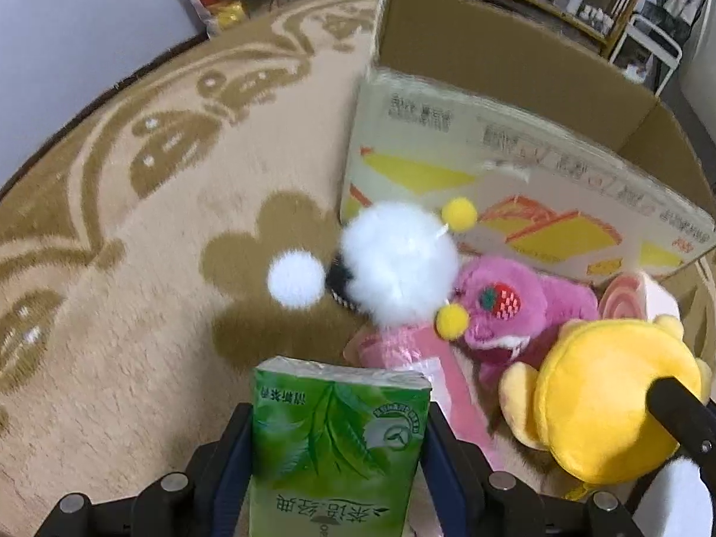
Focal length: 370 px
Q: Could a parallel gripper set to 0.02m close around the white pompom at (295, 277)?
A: no
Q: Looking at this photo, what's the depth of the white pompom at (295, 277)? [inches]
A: 7.9in
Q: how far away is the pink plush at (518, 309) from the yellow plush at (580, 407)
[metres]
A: 0.055m
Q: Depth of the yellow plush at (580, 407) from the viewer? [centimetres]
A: 13.5cm
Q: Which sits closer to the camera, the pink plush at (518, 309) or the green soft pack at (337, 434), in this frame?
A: the green soft pack
